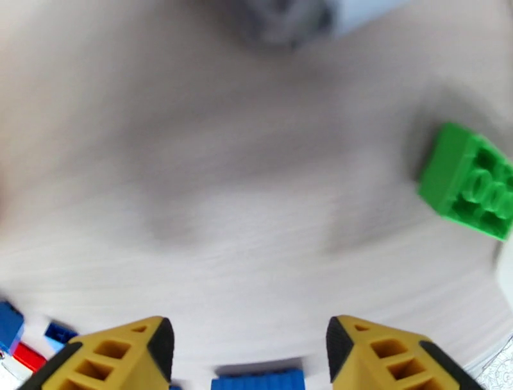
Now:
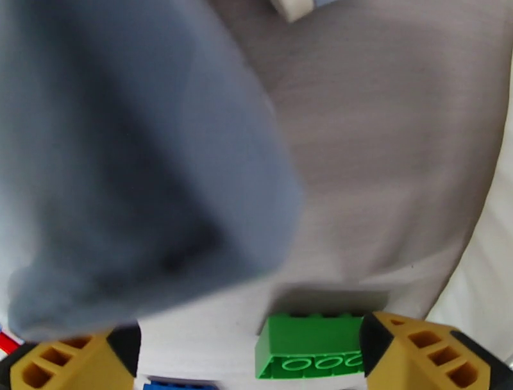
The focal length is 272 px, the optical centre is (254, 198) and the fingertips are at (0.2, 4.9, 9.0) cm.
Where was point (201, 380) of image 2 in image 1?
[283, 360]
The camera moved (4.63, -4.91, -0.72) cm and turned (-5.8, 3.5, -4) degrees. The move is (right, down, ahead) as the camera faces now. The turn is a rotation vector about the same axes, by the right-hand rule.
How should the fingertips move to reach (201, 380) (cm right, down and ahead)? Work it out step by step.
Same point in image 1: (283, 360)
Lens distortion: too large to triangulate
Depth by eye ≈ 16.5 cm
Right of the camera ≈ -4.0 cm
Down from the camera ≈ 13.8 cm
From the fingertips = (right, down, depth) - fingertips = (-4.0, 13.8, 16.5) - (0.2, 4.9, 9.0) = (-4.2, 8.9, 7.5) cm
Between the fingers? no
